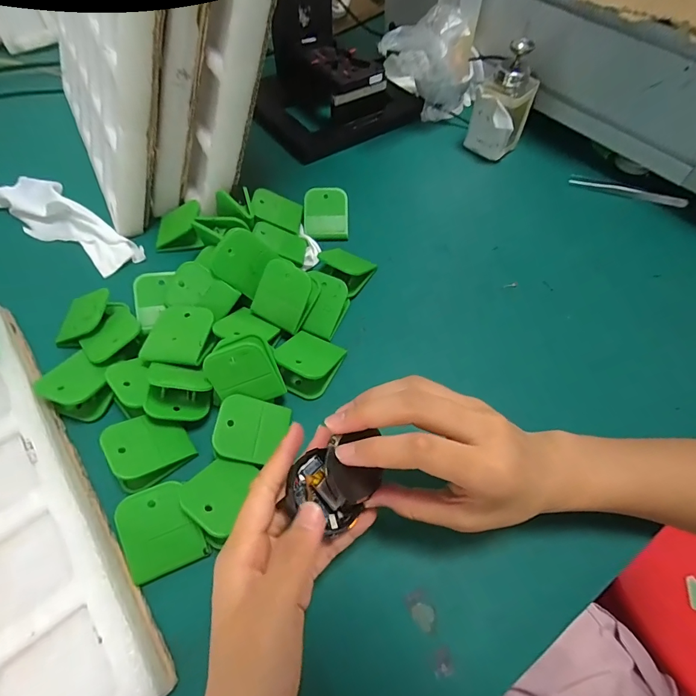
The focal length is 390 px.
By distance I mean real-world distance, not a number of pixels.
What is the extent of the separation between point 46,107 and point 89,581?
0.825m

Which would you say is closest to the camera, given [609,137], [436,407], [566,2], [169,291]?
[436,407]

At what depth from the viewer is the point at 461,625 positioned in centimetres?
24.7

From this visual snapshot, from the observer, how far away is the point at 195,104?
0.367m

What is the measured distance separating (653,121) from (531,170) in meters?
0.120

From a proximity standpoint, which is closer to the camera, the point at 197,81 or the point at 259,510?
the point at 259,510

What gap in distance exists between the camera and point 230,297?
348mm

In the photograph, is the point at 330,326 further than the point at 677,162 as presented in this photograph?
No

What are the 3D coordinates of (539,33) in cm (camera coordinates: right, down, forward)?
(22.4, -36.9, 46.1)

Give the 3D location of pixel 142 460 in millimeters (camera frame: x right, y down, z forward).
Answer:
(-145, 80, 279)

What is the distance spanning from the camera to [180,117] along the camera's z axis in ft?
1.214

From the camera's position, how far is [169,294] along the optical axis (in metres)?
0.342

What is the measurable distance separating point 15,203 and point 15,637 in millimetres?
416

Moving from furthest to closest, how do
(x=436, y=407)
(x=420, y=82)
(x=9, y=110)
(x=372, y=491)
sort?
(x=9, y=110) → (x=420, y=82) → (x=372, y=491) → (x=436, y=407)

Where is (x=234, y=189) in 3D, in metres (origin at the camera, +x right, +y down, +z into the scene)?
(-0.117, -0.163, 0.405)

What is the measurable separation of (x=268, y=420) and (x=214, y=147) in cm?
26.1

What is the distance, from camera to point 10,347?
321mm

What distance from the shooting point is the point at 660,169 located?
430mm

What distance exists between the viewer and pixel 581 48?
43.8 centimetres

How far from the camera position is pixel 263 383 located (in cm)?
30.2

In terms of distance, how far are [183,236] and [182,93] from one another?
127mm

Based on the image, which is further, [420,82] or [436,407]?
[420,82]

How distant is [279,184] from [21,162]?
1.885ft
